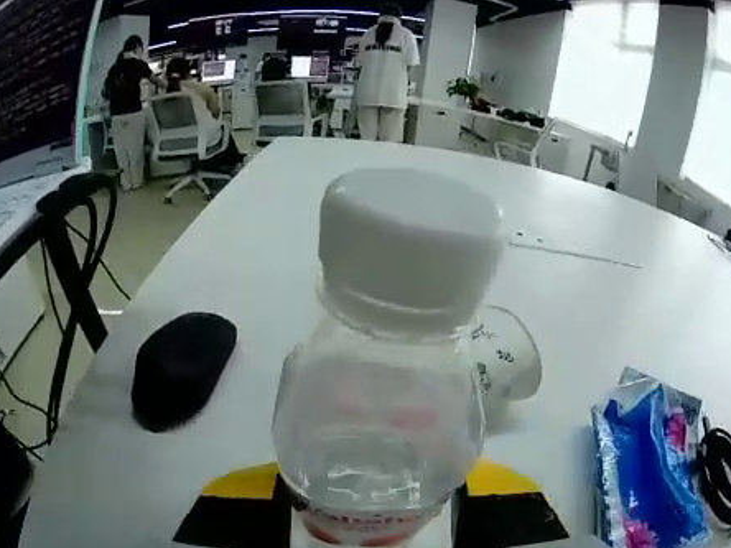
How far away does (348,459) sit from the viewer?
0.066 meters

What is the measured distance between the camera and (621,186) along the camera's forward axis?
130.0 centimetres

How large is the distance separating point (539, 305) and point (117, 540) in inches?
16.54

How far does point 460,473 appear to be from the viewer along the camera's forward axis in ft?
0.242

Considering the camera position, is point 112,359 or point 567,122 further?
point 567,122

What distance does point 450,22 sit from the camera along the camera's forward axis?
4.736m

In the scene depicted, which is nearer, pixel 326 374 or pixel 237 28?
pixel 326 374

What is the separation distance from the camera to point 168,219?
2140 millimetres

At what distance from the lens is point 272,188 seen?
0.560 meters

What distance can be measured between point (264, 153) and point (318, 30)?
2.785 m

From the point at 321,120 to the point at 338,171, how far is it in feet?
7.985

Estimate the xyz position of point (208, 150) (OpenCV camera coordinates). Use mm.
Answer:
(-1193, -971, 2355)

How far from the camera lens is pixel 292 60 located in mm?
2804

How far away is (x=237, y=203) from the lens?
0.498 m

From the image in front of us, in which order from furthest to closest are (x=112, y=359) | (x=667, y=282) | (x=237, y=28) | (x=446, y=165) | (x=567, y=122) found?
1. (x=567, y=122)
2. (x=237, y=28)
3. (x=446, y=165)
4. (x=667, y=282)
5. (x=112, y=359)

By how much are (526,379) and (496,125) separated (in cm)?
364.8

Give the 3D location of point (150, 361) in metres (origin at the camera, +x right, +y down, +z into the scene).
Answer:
(-0.143, 0.054, 0.194)

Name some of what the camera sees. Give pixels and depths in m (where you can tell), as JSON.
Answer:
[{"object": "small white cup", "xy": [509, 352], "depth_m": 0.195}, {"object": "cable coil", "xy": [723, 476]}, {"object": "clear plastic bottle", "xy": [377, 417]}, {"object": "black mouse", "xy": [183, 367], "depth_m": 0.203}, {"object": "white table", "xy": [265, 255], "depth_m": 0.374}, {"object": "blue packet", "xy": [644, 466], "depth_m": 0.150}]
